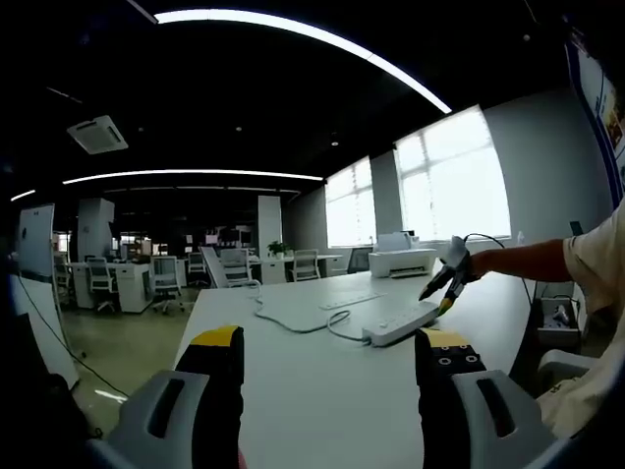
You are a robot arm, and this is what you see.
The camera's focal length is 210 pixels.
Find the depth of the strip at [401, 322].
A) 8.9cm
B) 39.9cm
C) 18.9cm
B
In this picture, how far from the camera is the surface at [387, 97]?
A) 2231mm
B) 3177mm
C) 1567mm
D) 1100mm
A
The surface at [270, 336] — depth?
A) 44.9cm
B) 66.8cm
A
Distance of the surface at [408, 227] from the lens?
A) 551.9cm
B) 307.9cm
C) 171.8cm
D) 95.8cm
B
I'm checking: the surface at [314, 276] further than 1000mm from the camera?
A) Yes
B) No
A
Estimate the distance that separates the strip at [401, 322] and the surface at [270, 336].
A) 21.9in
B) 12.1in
B
